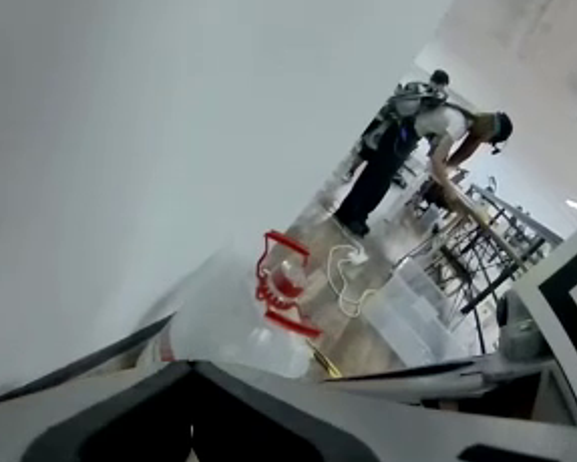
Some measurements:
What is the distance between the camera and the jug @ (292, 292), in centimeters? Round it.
54 centimeters

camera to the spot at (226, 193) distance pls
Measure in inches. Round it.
20 inches

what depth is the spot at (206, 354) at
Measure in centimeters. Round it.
52 centimeters

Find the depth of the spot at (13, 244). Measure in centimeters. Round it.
21 centimeters

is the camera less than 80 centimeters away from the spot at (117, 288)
yes

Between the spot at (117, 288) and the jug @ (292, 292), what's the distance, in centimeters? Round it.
30 centimeters

